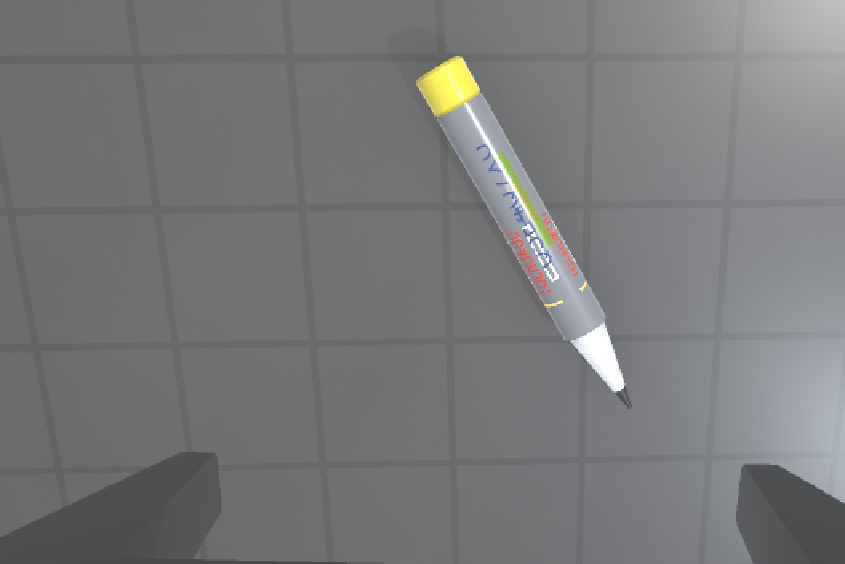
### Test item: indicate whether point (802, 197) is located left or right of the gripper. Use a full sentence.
The side of the gripper that point (802, 197) is on is the right.

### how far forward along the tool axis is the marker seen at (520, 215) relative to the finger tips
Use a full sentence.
Looking down the gripper's axis, the fingertips are behind the marker seen at (520, 215) by 11.9 cm.

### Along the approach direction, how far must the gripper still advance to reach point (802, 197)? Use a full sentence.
In the gripper's forward direction, the gap from the tips to point (802, 197) measures 13.9 cm.

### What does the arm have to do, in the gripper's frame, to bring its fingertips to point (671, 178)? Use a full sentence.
My fingers reach point (671, 178) once I move 5.5 cm right, 3.1 cm up and 13.7 cm forward.

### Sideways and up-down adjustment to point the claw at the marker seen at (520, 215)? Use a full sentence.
In the plane at right angles to the fingers, the tool must move to align with the marker seen at (520, 215) by 0.7 cm right and 2.2 cm up.

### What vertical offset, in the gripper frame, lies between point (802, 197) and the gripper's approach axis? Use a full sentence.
For the arm to point straight at point (802, 197), its up/down shift in the gripper's own frame is 2.5 cm up.

